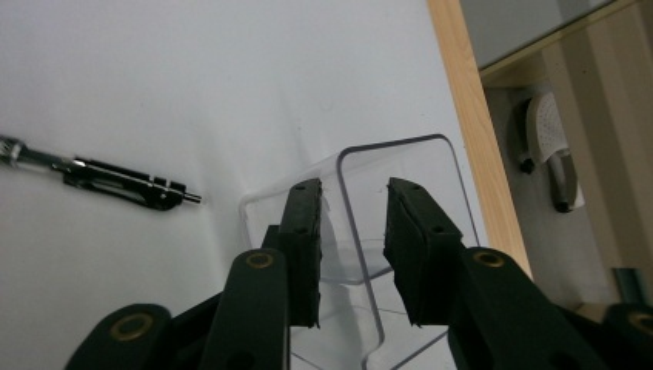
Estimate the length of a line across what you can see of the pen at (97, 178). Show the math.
Physical span ≈ 1.3 cm
Opposite edges: (94, 190), (102, 163)
Span in pixels = √((102 − 94)² + (190 − 163)²) = 28 px
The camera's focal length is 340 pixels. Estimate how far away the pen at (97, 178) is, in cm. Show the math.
Depth = focal length × physical span ÷ span in pixels = 340 × 1.3 ÷ 28 = 15.8 cm
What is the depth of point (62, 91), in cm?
15.5
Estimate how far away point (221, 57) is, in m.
0.202
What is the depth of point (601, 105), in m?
1.058
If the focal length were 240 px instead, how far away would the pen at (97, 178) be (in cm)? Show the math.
Depth = focal length × physical span ÷ span in pixels = 240 × 1.3 ÷ 28 = 11.1 cm
